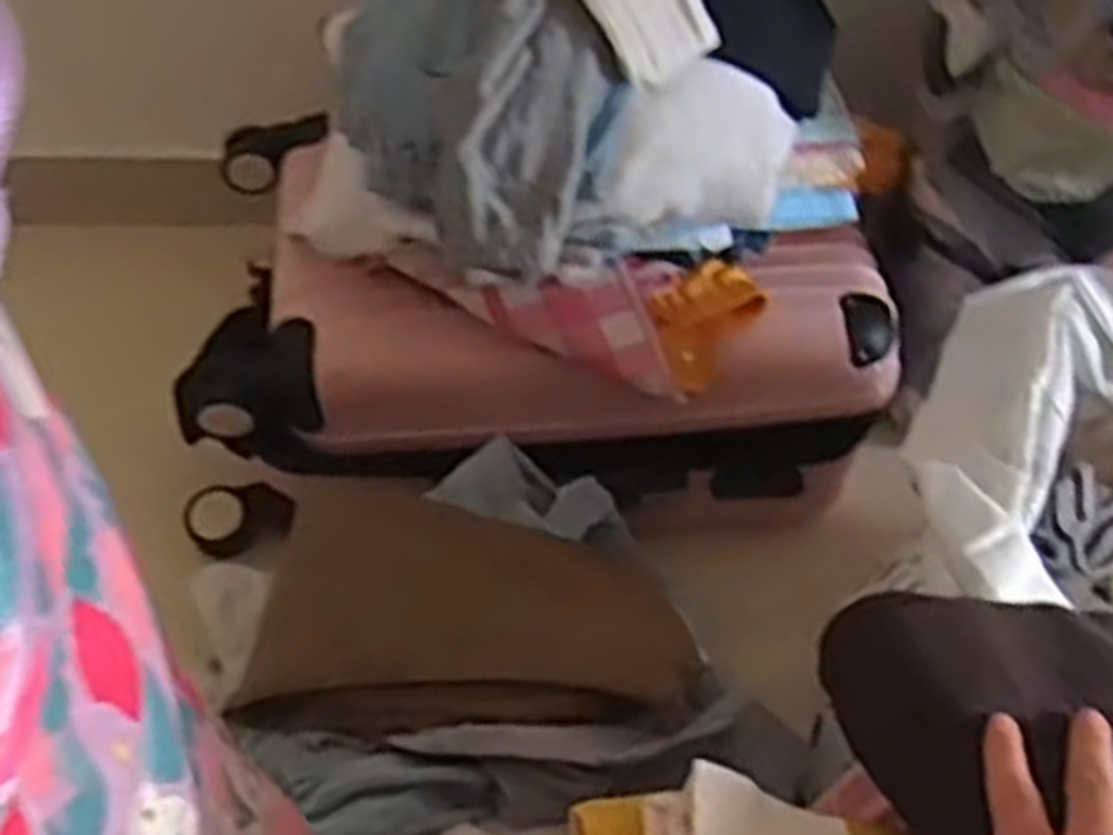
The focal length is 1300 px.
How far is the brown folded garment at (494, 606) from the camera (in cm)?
92.9
